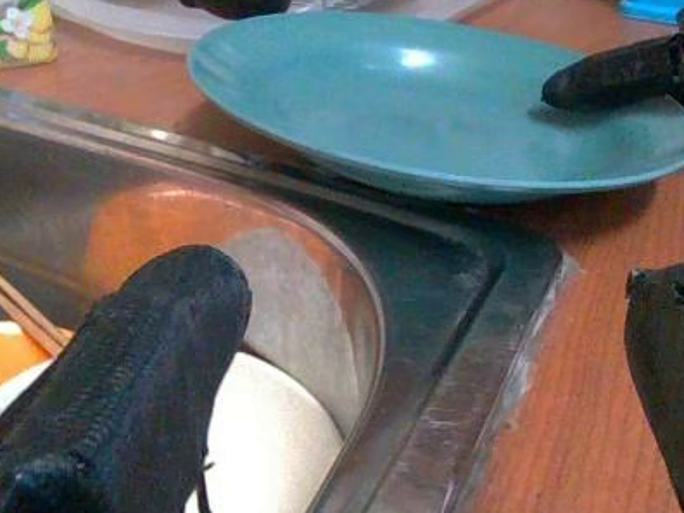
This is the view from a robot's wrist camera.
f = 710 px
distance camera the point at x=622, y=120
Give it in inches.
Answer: 13.9 inches
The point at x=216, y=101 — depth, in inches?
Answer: 11.7 inches
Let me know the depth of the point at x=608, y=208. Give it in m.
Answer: 0.309 metres
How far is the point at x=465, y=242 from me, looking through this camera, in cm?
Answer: 27.4 centimetres
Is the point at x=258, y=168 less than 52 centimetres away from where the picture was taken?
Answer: Yes
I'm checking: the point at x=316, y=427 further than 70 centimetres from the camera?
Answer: No
